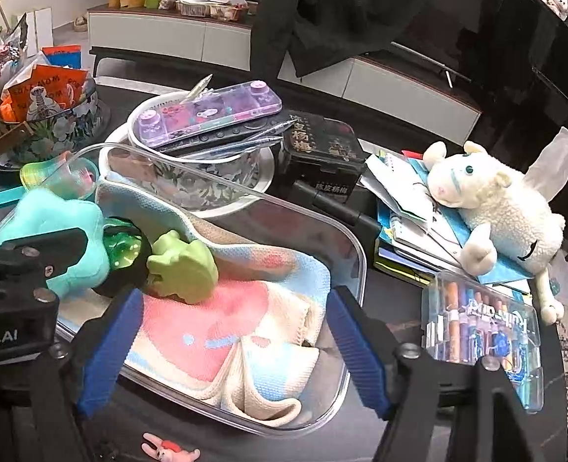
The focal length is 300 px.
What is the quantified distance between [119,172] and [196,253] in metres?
0.124

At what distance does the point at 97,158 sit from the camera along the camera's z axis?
0.227 meters

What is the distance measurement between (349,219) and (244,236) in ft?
0.345

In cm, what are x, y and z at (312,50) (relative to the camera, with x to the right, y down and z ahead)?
(13.8, -70.2, 104.4)

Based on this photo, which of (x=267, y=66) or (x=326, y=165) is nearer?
(x=326, y=165)

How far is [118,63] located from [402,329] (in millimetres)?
1726

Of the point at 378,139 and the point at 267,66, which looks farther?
the point at 378,139

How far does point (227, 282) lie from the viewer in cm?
25.4

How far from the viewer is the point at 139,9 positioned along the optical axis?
1.005m

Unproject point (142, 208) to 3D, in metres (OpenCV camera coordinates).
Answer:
(-0.115, -0.017, 0.229)

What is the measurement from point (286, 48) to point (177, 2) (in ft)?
1.759

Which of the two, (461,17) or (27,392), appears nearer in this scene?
(27,392)

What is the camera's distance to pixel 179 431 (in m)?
0.177

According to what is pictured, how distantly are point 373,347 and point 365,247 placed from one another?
0.869ft

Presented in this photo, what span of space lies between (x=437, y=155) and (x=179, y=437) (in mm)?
459

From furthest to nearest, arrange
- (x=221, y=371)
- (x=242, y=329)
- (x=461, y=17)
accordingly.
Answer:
(x=461, y=17) → (x=242, y=329) → (x=221, y=371)

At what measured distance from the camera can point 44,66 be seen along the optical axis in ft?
0.680

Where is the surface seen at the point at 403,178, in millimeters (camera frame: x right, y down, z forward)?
(169, -69, 397)

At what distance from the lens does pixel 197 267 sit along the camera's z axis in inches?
8.27

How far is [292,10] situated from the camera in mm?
957

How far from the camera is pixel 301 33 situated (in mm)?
1016

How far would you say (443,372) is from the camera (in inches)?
2.99

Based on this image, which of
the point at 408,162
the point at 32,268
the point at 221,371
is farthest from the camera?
the point at 408,162
